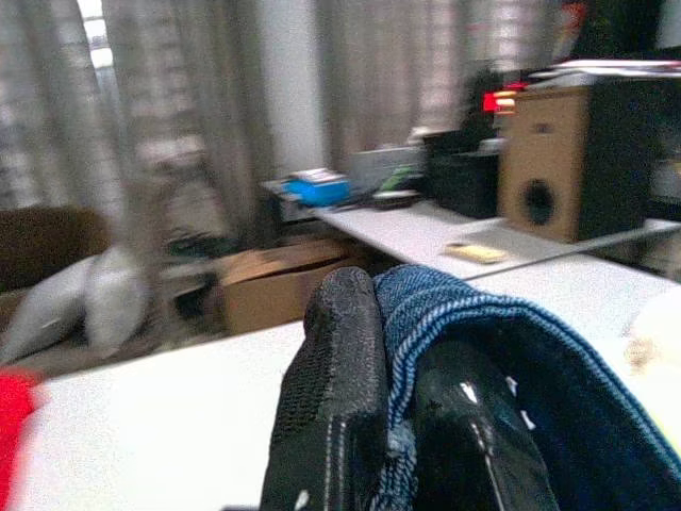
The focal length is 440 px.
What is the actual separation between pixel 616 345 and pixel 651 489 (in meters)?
0.549

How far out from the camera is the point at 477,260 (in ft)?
2.856

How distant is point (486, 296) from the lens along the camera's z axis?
0.230 feet

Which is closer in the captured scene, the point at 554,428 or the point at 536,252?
the point at 554,428

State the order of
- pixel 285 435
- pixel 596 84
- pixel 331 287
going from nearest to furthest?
pixel 285 435, pixel 331 287, pixel 596 84

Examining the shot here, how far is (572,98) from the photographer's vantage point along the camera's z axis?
2.711 ft

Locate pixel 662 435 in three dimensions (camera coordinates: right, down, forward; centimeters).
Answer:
(4.7, 2.6, 6.3)

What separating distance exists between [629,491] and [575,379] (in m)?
0.018

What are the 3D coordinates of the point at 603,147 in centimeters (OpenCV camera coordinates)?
(52.2, -21.9, 85.7)

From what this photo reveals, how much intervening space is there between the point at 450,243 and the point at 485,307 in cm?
89.7

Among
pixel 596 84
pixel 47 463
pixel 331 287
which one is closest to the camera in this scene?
pixel 331 287

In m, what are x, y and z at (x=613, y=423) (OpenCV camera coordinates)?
(0.041, 0.025, 0.065)

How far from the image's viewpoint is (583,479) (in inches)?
2.76

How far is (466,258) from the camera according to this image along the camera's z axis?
88.5 cm

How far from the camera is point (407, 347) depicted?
63mm

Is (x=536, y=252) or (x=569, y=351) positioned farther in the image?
(x=536, y=252)

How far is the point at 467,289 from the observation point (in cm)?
7.5

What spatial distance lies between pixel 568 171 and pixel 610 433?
3.040 ft

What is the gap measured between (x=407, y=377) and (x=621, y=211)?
1.060m

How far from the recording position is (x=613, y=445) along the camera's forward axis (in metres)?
0.066

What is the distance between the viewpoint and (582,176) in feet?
2.829

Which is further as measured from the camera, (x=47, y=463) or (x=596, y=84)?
(x=596, y=84)

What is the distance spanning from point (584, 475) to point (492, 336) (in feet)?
0.090
